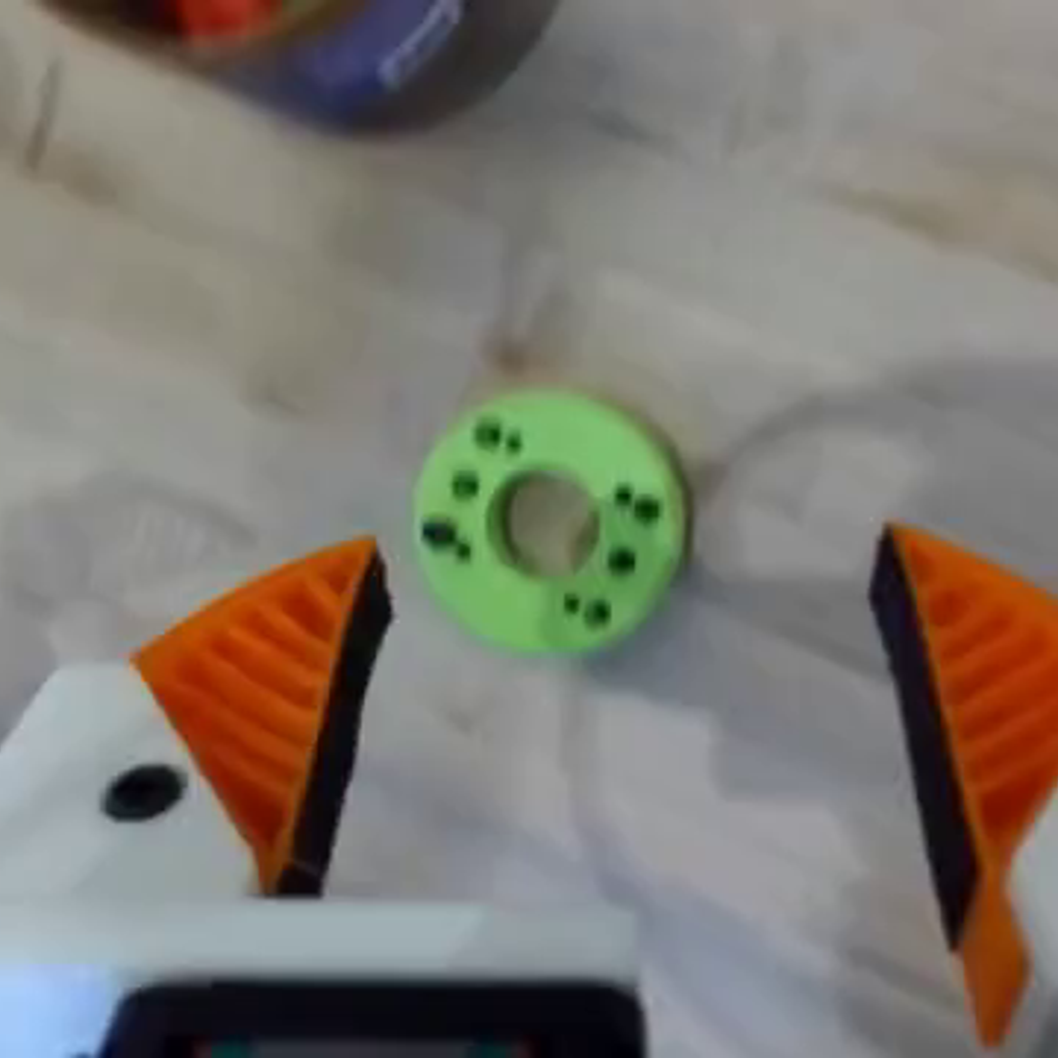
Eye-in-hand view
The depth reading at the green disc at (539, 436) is 344 mm.
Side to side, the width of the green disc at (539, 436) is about 88 mm.
